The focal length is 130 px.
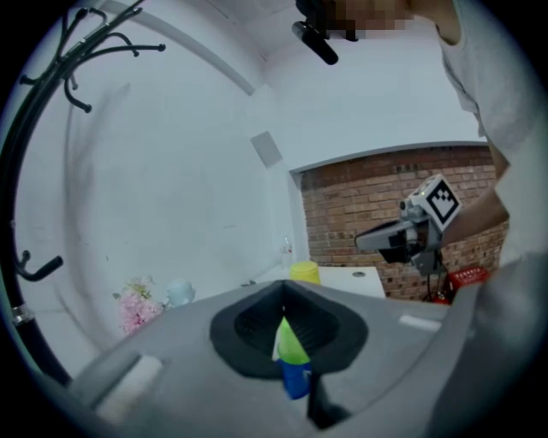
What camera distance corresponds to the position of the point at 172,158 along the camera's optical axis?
368mm

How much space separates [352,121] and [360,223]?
66.9cm

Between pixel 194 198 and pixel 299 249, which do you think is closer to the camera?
pixel 194 198

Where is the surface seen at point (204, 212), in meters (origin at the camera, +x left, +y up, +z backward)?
(0.296, 0.022, -0.476)

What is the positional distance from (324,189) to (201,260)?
0.855 meters

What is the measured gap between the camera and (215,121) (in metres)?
0.534

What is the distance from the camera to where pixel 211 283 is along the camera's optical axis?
45.5 cm

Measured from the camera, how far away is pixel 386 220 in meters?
0.699

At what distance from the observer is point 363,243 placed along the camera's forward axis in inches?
7.44

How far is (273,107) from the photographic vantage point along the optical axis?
2.576 ft

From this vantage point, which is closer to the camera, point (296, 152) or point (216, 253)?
point (216, 253)

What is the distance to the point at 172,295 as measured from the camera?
227 mm

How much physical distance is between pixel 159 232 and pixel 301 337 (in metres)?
0.468

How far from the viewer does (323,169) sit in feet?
2.905

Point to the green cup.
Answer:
(289, 341)

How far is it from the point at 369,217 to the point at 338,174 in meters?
0.366

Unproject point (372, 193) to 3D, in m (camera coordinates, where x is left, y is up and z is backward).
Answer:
(-0.618, 0.160, -0.739)

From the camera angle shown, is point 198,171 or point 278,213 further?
point 278,213
